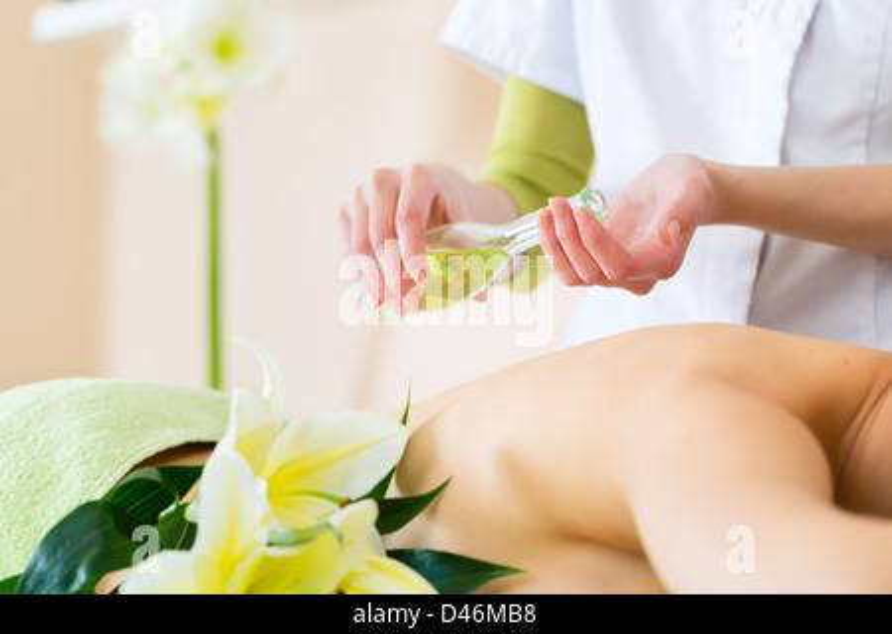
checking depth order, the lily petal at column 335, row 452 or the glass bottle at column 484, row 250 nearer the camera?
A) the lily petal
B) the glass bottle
A) the lily petal
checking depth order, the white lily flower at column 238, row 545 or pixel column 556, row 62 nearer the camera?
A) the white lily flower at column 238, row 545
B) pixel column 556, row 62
A) the white lily flower at column 238, row 545
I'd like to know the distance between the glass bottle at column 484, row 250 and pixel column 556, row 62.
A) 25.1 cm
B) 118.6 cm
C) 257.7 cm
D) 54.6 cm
D) 54.6 cm
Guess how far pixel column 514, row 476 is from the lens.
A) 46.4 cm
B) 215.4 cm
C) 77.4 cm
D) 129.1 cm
D) 129.1 cm
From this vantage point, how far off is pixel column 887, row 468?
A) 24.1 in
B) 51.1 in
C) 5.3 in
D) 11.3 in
B) 51.1 in
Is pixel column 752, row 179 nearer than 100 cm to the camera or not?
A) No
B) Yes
A) No
